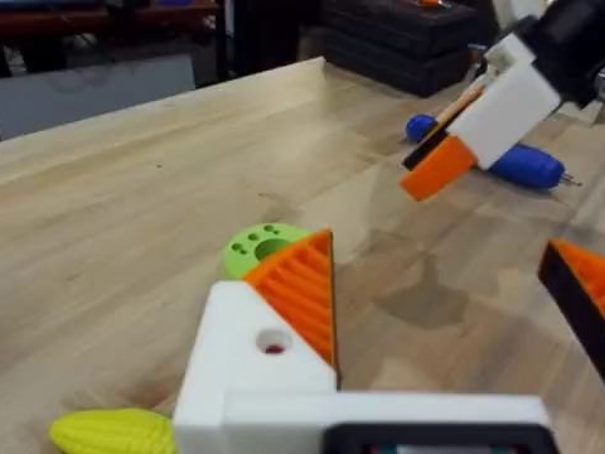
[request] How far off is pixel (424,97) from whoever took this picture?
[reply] 77.2 centimetres or so.
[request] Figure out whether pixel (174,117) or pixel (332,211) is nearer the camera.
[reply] Pixel (332,211) is in front.
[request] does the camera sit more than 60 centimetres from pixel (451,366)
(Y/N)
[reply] N.
